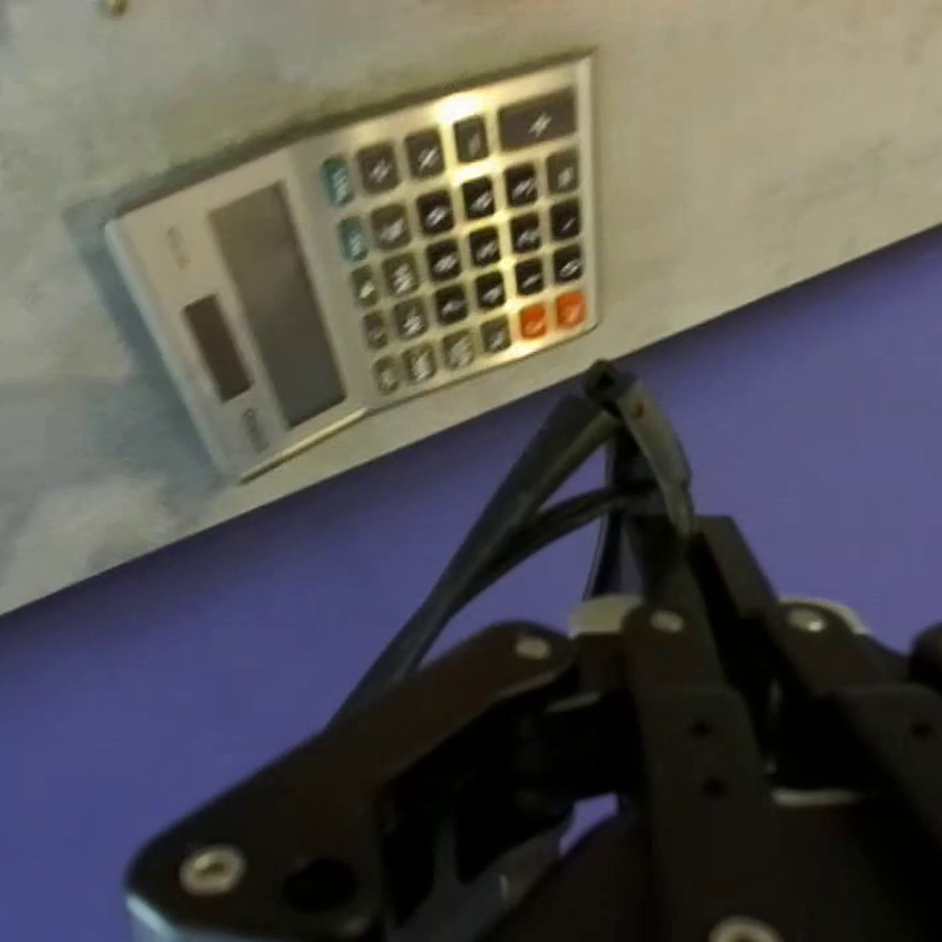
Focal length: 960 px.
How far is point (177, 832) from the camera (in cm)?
8.9
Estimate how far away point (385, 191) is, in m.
0.278
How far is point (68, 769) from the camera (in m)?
0.359
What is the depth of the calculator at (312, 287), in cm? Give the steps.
Actual size ~ 14.4 cm
Edge pixels: (161, 351), (592, 169)
Apparent size = sqrt((592 - 161)**2 + (351 - 169)**2) = 468 px
Depth = focal length * actual size / apparent size = 960 * 14.4 / 468 = 29.5 cm
